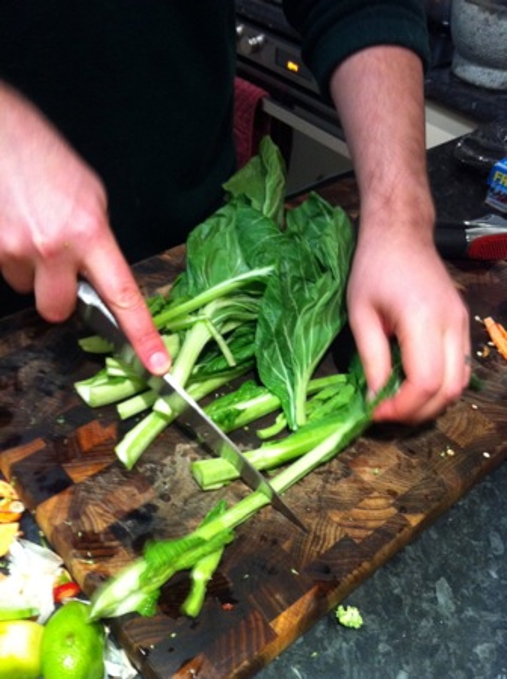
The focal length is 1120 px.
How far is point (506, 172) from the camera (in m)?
1.204
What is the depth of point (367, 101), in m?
1.007
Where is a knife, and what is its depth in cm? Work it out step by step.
Pixel: (177, 393)
Edges: (77, 287), (304, 528)
Apparent size = sqrt((304 - 77)^2 + (528 - 287)^2) = 331 px
Physical size ≈ 26.0 cm
Distance from the camera = focal length * physical size / apparent size = 1120 * 26.0 / 331 = 88.0 cm
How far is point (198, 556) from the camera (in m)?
0.821
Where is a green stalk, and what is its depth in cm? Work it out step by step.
Pixel: (212, 531)
Edges: (91, 616), (368, 417)
Apparent size = sqrt((368 - 91)^2 + (616 - 417)^2) = 341 px
Physical size ≈ 25.0 cm
Distance from the camera = focal length * physical size / apparent size = 1120 * 25.0 / 341 = 82.1 cm
